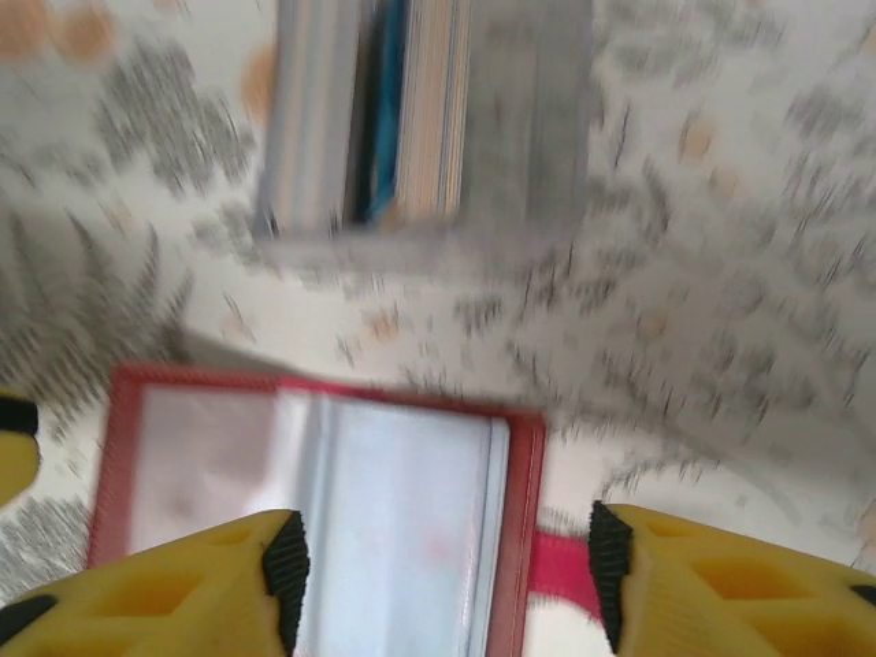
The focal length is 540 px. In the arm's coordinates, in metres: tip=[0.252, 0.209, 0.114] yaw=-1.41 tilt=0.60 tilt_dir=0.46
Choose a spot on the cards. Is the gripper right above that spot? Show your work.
Cards: at (409, 123)
Going straight down, the gripper lands at: (501, 464)
Gap right in the picture ≈ -0.014 m
Gap up in the picture ≈ 0.093 m
Picture right, in the arm's axes = (cos(yaw), sin(yaw)) = (cos(-1.41), sin(-1.41)) = (0.160, -0.987)
Picture up, in the arm's axes = (-sin(yaw), cos(yaw)) = (0.987, 0.160)
Move = gap right × picture right + gap up × picture up = -0.014 × (0.160, -0.987) + 0.093 × (0.987, 0.160) = (0.090, 0.029) m
New position = tip + move = (0.252, 0.209) + (0.090, 0.029) = (0.342, 0.238) m
Length of the move = √(0.090² + 0.029²) = 0.095 m
Lined up (within 0.02 m)? 0.095 ≥ 0.02, so no
